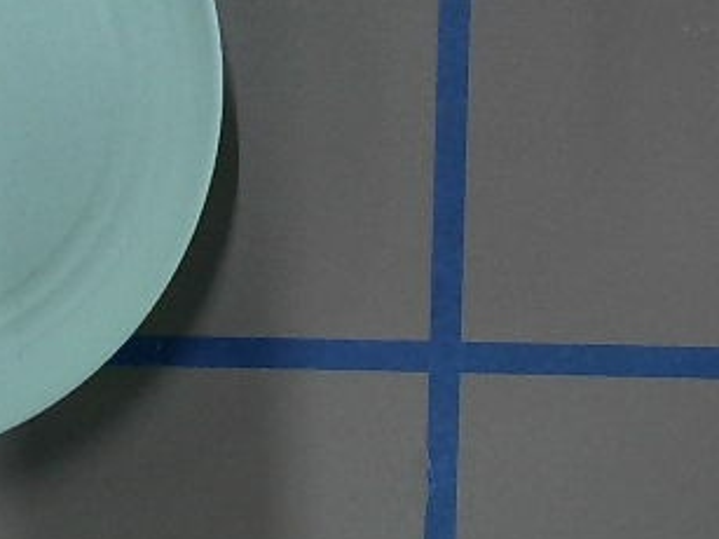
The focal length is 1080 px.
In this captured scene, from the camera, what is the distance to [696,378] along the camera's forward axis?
34.4 centimetres

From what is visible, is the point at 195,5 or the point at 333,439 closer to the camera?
the point at 195,5

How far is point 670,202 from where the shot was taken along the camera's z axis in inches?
13.46

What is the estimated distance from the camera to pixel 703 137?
1.117 feet

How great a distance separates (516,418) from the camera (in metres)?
0.347

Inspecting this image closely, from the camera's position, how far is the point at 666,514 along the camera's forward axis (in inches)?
13.64

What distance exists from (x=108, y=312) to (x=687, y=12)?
0.203m

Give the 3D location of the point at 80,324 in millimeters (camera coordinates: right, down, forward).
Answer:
(-86, 17, 335)

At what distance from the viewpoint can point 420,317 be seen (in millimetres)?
347

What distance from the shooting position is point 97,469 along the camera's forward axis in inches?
13.91

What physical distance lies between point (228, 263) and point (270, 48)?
0.070 meters

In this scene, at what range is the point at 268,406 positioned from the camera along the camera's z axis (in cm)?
35.0

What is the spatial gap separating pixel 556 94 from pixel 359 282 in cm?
8.6

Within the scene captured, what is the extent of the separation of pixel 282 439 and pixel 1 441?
0.303ft

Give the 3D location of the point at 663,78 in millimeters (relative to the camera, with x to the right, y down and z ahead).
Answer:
(96, -60, 340)

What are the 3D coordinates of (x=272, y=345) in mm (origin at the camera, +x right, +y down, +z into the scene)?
(-28, 25, 349)

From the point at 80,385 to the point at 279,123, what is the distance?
0.351ft

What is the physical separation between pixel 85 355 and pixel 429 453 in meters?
0.113

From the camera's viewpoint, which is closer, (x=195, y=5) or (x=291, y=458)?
(x=195, y=5)

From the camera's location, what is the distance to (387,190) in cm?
34.5
